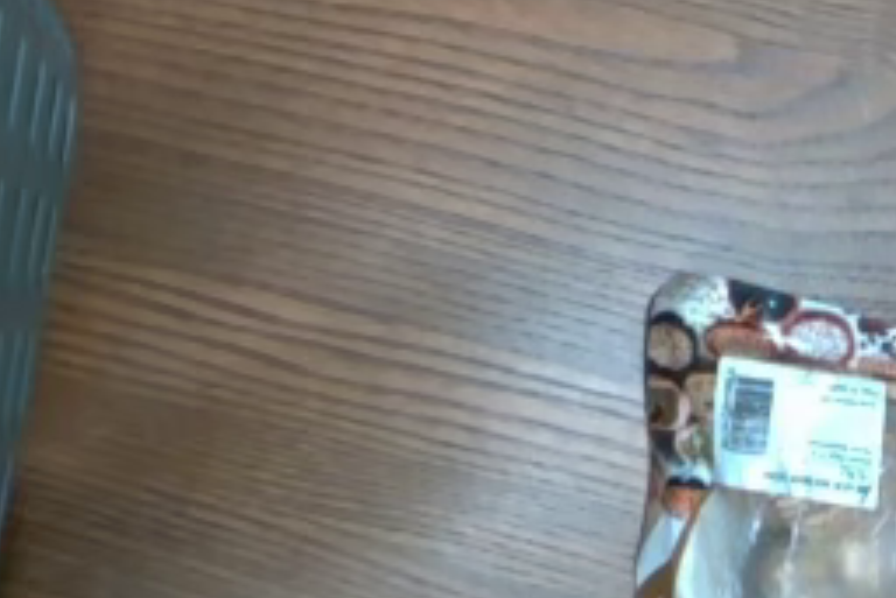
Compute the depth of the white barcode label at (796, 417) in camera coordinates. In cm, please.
34.1cm
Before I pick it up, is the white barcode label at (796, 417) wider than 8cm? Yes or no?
No
